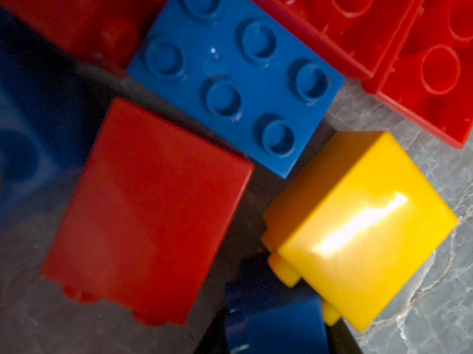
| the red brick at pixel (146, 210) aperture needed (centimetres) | 3 |
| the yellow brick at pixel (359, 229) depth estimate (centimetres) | 7 |
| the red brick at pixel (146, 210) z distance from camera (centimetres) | 6 |
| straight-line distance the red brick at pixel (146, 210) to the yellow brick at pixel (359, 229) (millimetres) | 50 |
